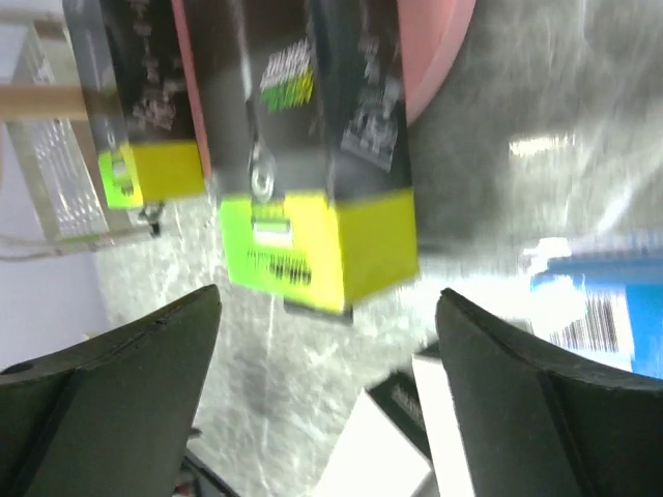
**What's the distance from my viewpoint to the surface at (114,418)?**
Approximately 8.2 cm.

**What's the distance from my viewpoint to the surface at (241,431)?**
Approximately 48.1 cm.

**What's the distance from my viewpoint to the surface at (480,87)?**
Approximately 19.1 cm.

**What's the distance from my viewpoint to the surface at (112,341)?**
Approximately 9.2 cm.

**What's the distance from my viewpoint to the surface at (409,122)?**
Approximately 19.6 cm.

